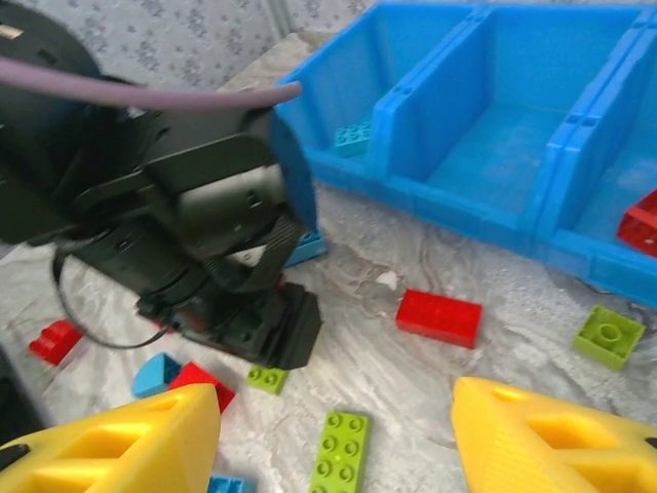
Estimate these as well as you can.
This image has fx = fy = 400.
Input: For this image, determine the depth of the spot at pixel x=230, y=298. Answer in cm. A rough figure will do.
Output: 25 cm
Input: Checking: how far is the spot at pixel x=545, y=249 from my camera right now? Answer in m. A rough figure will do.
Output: 0.30 m
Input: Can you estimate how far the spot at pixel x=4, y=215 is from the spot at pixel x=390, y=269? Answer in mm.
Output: 299 mm
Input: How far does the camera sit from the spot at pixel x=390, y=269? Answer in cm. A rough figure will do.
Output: 39 cm
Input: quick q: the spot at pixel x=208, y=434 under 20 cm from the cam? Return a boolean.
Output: true
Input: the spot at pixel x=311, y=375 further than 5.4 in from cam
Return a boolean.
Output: true
